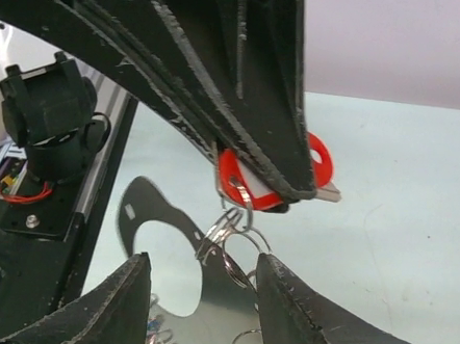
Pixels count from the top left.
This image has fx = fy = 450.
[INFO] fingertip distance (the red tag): 1.2 inches.
